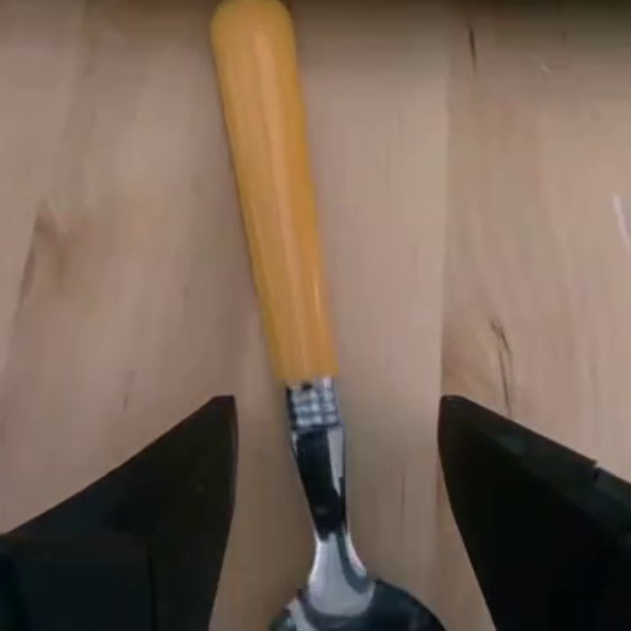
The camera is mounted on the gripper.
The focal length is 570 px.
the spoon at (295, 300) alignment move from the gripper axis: left: 10 mm, up: 21 mm
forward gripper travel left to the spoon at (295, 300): 8 mm
